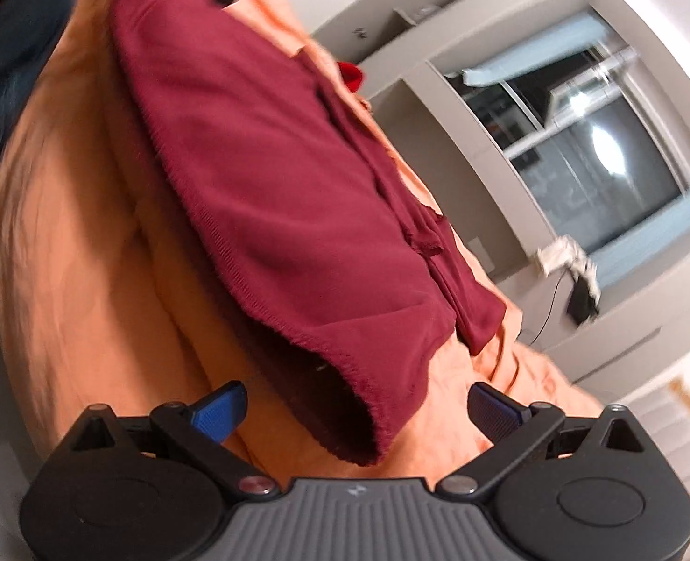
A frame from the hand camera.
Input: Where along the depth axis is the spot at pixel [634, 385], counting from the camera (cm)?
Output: 144.1 centimetres or so.
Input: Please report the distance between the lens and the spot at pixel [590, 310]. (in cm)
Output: I'd estimate 153.6 centimetres.
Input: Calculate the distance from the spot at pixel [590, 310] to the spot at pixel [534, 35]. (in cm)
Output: About 199.0 centimetres apart.
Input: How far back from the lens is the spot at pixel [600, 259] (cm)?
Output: Estimated at 183.8 centimetres.
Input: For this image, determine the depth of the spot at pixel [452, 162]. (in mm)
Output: 2243 millimetres, roughly.
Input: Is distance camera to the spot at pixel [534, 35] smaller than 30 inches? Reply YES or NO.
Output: NO
